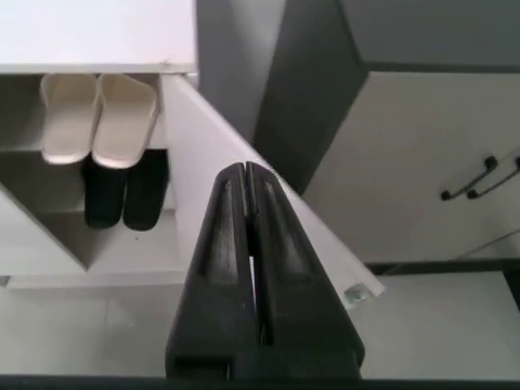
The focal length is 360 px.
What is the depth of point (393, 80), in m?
0.376
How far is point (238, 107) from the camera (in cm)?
85.7
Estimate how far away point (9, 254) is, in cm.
78.9
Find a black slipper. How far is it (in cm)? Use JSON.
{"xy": [148, 174], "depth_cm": 78.9}
